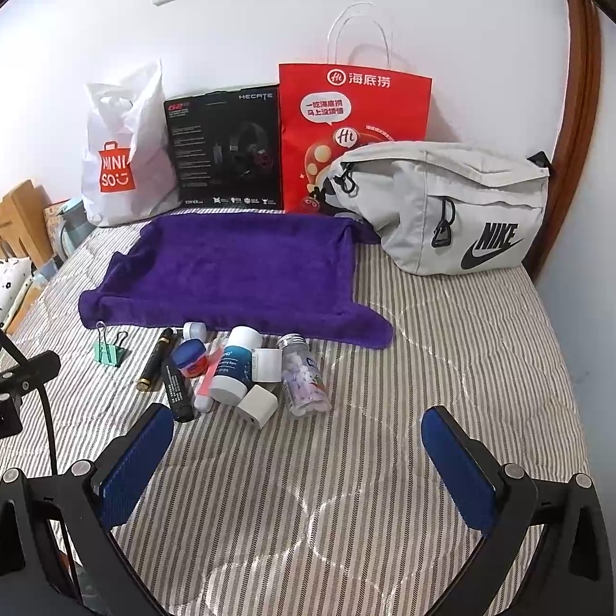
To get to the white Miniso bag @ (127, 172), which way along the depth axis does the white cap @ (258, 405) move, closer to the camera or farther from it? Farther.
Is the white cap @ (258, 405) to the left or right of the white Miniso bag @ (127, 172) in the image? Right.
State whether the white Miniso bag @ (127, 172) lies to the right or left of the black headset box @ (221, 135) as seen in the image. Left.
